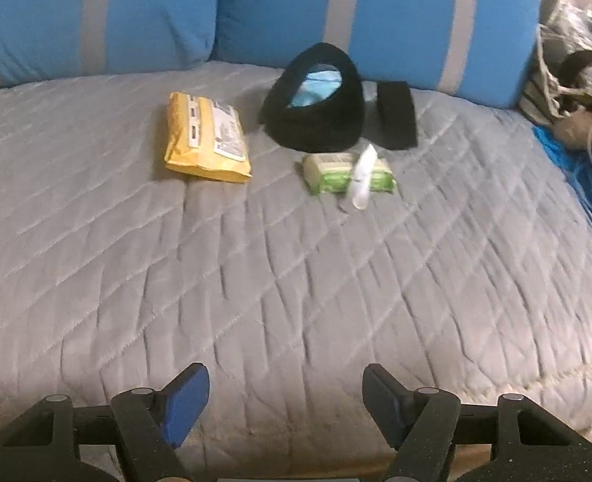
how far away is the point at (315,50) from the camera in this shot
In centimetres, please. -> 43.1 centimetres
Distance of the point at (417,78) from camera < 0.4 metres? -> no
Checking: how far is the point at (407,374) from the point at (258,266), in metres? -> 0.150 metres
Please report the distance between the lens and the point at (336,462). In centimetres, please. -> 24.5 centimetres
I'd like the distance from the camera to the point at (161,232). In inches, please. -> 13.1 inches
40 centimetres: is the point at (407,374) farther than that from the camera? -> no
